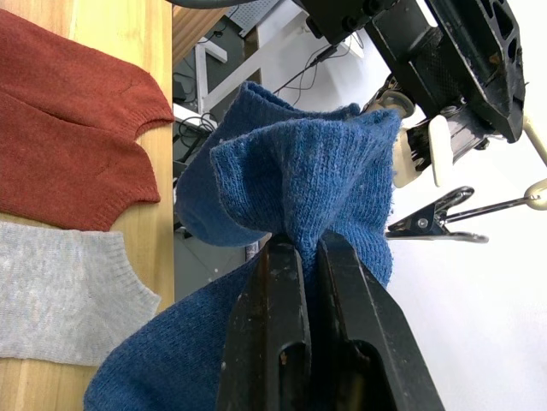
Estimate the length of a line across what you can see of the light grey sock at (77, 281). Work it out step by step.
True size ≈ 9.1 cm
Edge pixels: (70, 363), (82, 232)
Size in the image = √((82 - 70)² + (363 - 232)²) = 132 px
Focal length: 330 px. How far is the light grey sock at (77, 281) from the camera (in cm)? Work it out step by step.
Depth = focal length × true size / size in the image = 330 × 9.1 / 132 = 22.8 cm
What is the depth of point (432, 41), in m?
0.128
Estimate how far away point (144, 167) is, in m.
0.300
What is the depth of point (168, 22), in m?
0.409
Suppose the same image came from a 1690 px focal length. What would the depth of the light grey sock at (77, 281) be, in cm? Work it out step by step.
Depth = focal length × true size / size in the image = 1690 × 9.1 / 132 = 116.5 cm
